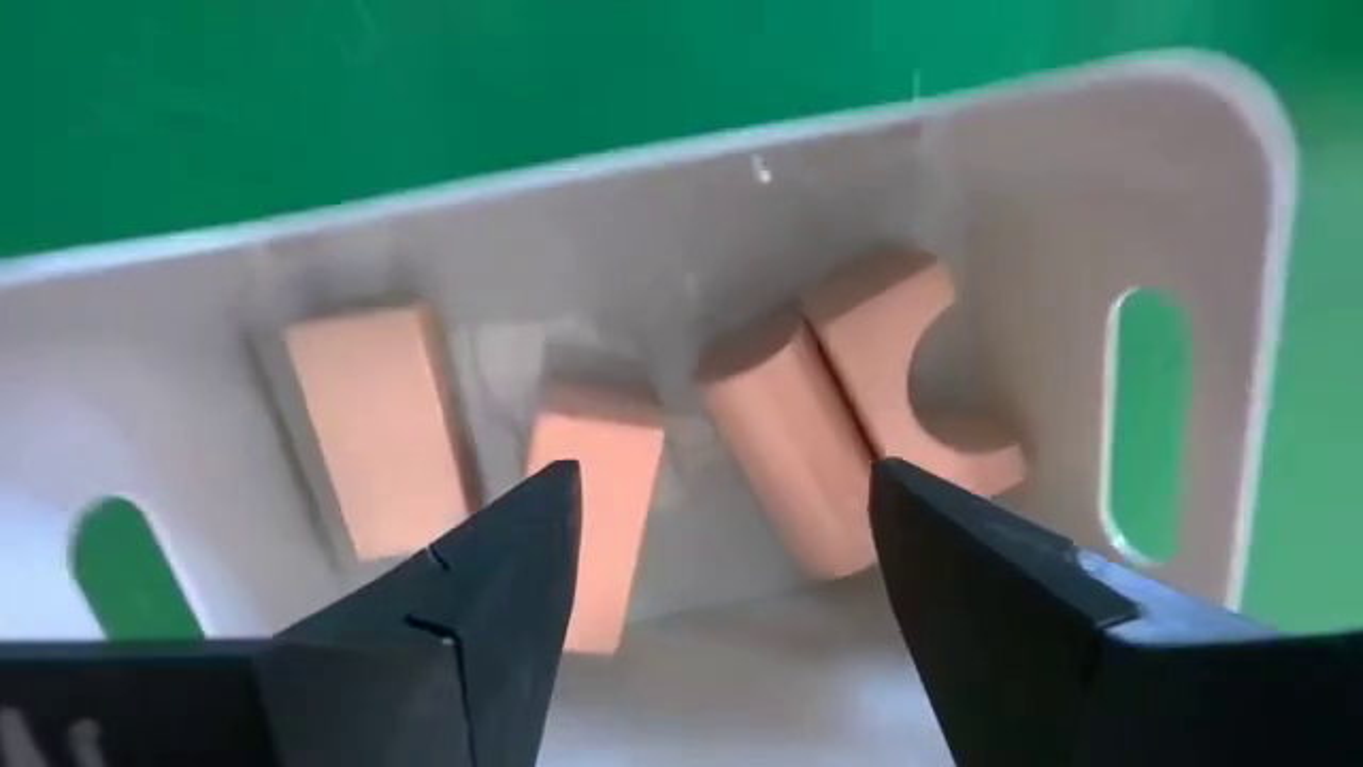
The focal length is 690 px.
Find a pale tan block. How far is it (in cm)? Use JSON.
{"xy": [774, 401], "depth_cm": 16.3}
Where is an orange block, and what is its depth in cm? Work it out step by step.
Position in the image: (367, 358)
Edges: (319, 446), (448, 418)
Size in pixels = sqrt((448 - 319)**2 + (446 - 418)**2) = 132 px
True size ~ 3.2 cm
Distance = focal length * true size / size in pixels = 690 * 3.2 / 132 = 16.7 cm
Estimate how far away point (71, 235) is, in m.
0.159
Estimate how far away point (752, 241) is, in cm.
17.3
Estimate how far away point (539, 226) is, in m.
0.166
